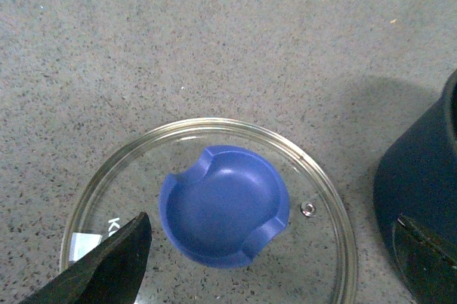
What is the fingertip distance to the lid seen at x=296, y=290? 3.6 in
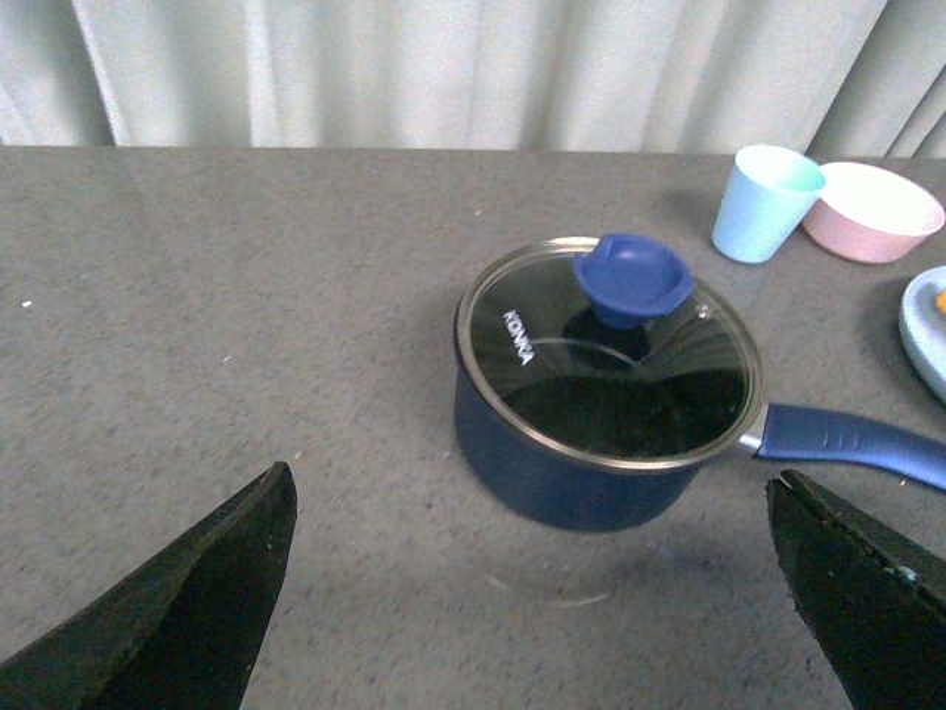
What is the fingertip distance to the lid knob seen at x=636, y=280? 8.7 in
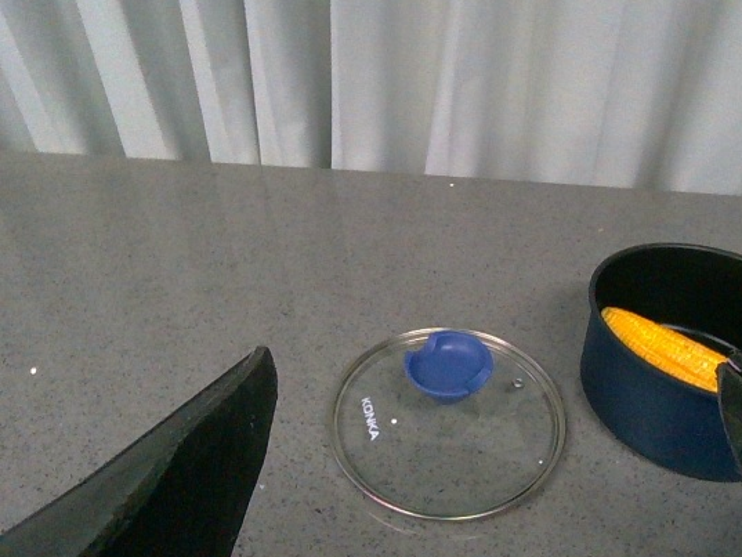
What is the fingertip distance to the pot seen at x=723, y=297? 16.2 in
